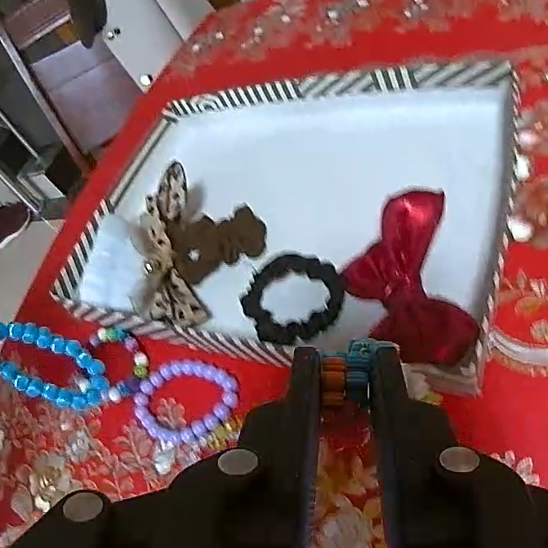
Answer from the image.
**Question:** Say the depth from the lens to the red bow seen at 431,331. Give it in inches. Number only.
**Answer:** 9.4

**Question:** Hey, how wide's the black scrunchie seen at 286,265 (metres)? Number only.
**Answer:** 0.059

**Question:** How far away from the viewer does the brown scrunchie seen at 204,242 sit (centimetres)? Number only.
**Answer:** 35.3

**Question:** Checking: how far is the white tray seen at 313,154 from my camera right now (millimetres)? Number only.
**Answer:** 391

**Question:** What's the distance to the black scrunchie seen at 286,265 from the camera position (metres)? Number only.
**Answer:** 0.311

